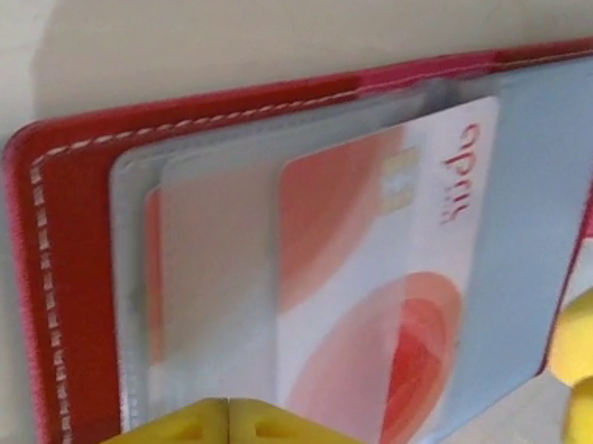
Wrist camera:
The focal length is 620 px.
Estimate the real-world distance between the point at (280, 195) and the point at (244, 31). (in m) Tell me briefly.

0.025 metres

What depth would a depth sensor at the camera report for the point at (147, 14)? (in m) Tell me briefly.

Around 0.076 metres.

Estimate the distance from the camera to the point at (507, 89). (in m) Tell me briefly.

Its depth is about 0.128 metres.

From where this photo was taken, how far away is the point at (244, 31)? (in m) Tell me briefly.

Around 0.088 metres.

Need the camera-distance difference: the point at (191, 401) minus the point at (22, 123). (in m) Tell me briefly.

I'd say 0.026 metres.

Relative to the camera, is the point at (280, 195) farther off than the point at (373, 257)? True or false?

false

Distance, the point at (22, 123) to the point at (373, 257)? (in m) Tell me briefly.

Roughly 0.067 metres.

The point at (507, 89) is how far from the point at (147, 14)? (in m) Tell me briefly.

Straight line: 0.080 metres.

